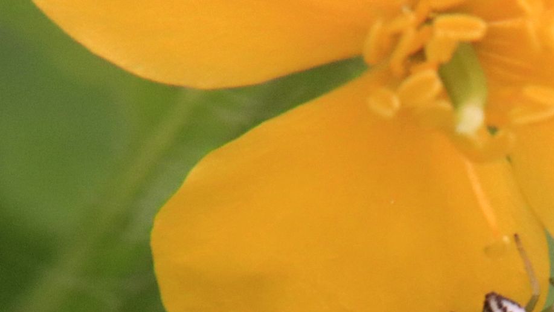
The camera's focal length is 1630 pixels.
From the lens, the pale green pistil located at [465, 88] is about 4.6cm away.
Seen from the camera, the spot at pixel [302, 217] lies at a depth of 4.7cm.
The distance from the camera to the spot at pixel [308, 195] is 4.8cm.
